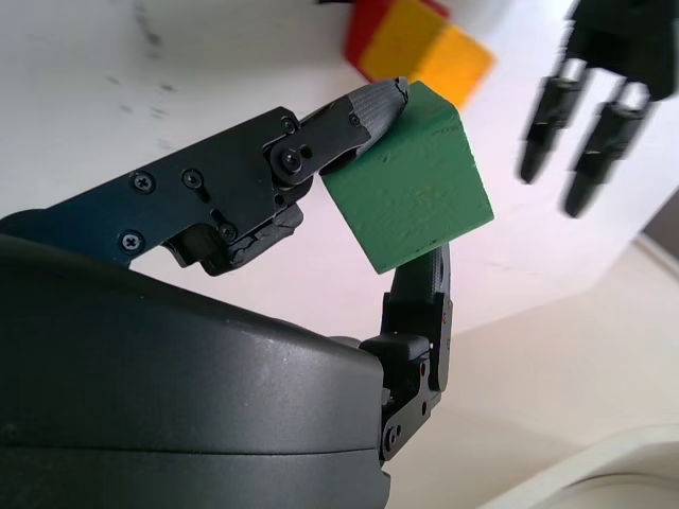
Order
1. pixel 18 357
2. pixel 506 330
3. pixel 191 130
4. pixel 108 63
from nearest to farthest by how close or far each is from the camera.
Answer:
pixel 18 357, pixel 108 63, pixel 191 130, pixel 506 330

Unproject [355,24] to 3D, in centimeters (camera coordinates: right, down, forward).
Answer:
(0.5, -15.4, 27.6)

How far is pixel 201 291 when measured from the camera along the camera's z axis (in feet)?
1.368

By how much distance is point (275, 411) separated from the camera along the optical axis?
0.069 m

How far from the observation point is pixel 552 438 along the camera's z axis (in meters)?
0.731

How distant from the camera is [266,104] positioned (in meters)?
0.306

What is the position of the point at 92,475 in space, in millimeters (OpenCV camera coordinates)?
(-30, 26, 49)

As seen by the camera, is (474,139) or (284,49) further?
(474,139)

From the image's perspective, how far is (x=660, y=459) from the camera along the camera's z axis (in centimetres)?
64.2

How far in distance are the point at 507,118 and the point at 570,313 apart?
61.4 centimetres

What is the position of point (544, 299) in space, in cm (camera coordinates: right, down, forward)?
(35.5, 7.9, 75.2)

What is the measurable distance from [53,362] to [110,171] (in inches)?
11.73

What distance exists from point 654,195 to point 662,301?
13.89 inches

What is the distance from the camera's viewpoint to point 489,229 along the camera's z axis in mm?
520

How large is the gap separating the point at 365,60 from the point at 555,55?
207mm

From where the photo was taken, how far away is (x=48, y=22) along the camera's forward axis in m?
0.228

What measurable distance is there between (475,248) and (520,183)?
103 millimetres

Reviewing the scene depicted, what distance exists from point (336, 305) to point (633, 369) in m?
0.637

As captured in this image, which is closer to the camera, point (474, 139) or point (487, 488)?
point (474, 139)

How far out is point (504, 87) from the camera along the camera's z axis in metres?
0.365

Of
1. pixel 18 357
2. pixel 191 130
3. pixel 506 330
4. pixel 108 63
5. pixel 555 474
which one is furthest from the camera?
pixel 506 330

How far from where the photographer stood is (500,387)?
78.2 centimetres

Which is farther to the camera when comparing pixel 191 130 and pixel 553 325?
pixel 553 325
